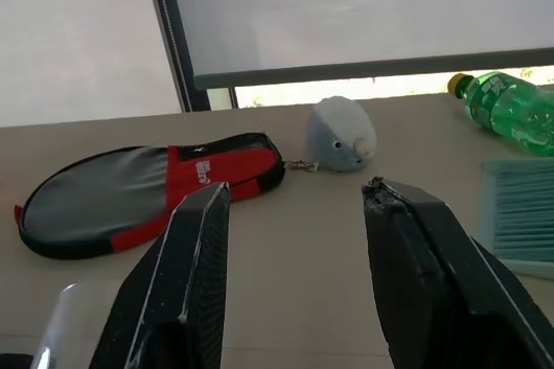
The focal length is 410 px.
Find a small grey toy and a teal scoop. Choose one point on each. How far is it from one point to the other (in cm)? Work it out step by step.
Small grey toy: pixel (341, 133), depth ≈ 40.1 cm
Teal scoop: pixel (541, 221), depth ≈ 31.1 cm
Offset across the image ≈ 15.1 cm
Depth offset = 40.1 - 31.1 = 9.0 cm
Straight-line distance = √(offset across the image² + depth offset²) = √(15.1² + 9.0²) = 17.6 cm
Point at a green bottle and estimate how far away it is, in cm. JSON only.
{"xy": [522, 109], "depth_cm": 40.5}
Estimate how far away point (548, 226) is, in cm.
30.5
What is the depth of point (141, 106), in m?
0.87
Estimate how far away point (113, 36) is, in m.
0.82
